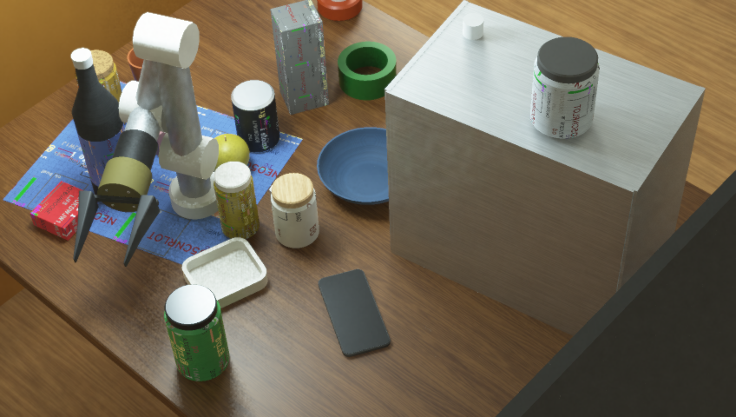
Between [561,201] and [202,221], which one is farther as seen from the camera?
[202,221]

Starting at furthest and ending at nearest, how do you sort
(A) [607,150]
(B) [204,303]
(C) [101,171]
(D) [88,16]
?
(D) [88,16], (C) [101,171], (B) [204,303], (A) [607,150]

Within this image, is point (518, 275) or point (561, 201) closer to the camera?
point (561, 201)

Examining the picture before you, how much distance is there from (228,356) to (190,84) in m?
0.42

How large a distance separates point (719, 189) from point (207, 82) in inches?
44.39

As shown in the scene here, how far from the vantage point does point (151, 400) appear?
2689 millimetres

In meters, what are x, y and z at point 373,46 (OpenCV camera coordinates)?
(0.010, -0.295, 2.366)

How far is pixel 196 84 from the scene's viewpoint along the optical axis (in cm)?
238.6

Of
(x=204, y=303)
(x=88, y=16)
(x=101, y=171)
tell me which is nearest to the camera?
(x=204, y=303)

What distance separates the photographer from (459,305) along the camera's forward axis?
79.77 inches

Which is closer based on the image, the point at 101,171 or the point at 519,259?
the point at 519,259

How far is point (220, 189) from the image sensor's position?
6.714ft

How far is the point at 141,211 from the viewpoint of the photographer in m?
1.92

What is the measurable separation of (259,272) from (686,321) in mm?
715

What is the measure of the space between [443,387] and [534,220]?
0.950ft

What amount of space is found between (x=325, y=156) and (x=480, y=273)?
0.37 m

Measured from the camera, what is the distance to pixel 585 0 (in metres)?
3.49

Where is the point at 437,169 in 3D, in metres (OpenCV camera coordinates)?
(0.102, -0.056, 1.891)

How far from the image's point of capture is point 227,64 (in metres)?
2.42

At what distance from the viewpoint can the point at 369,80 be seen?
2.31 metres

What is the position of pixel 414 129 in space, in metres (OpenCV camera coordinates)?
(0.066, -0.114, 1.858)

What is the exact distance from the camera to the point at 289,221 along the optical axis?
2.06 meters

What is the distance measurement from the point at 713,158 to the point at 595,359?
1767 mm
